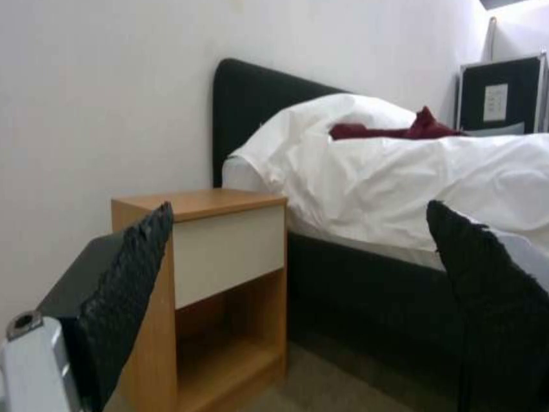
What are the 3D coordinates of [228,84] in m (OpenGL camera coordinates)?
(-0.196, 0.390, -1.358)

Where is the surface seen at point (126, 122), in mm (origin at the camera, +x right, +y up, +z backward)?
(-525, 222, -1115)

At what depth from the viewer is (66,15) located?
96.4cm

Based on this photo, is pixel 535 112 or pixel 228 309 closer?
pixel 228 309

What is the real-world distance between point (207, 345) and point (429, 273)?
27.07 inches

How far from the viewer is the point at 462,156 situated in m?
0.718

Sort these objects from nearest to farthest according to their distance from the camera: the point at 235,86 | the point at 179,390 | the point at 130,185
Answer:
the point at 179,390 → the point at 130,185 → the point at 235,86

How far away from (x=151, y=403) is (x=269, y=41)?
1.279 metres

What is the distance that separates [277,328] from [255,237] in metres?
0.269

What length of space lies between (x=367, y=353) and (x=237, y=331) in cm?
47.0

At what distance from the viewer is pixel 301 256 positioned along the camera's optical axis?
39.51 inches

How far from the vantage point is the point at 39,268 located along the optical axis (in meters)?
0.959

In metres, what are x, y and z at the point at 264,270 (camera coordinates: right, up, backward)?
(-0.028, -0.140, -0.897)

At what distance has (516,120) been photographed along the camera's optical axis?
3230 millimetres

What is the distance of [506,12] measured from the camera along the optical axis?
14.503 feet

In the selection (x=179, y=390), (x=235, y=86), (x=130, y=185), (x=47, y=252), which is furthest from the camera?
(x=235, y=86)

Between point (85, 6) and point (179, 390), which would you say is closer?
point (179, 390)

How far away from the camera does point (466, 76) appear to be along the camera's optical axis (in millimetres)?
3615

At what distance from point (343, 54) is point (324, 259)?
1383 millimetres

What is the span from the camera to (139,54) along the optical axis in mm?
1128

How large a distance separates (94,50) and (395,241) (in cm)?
102.4

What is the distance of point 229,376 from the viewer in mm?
879

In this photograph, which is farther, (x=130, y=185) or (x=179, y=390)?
(x=130, y=185)
